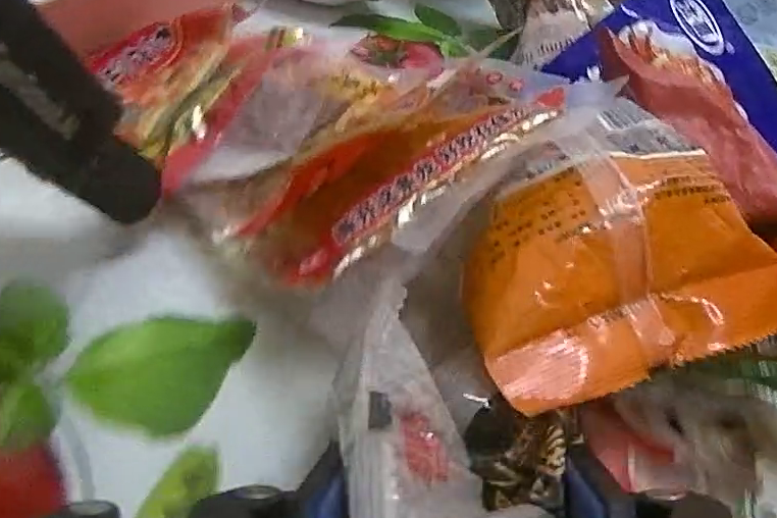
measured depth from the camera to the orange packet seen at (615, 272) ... 16.5 cm.
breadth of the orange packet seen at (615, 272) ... 5.5 cm.
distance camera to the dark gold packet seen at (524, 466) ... 13.7 cm.
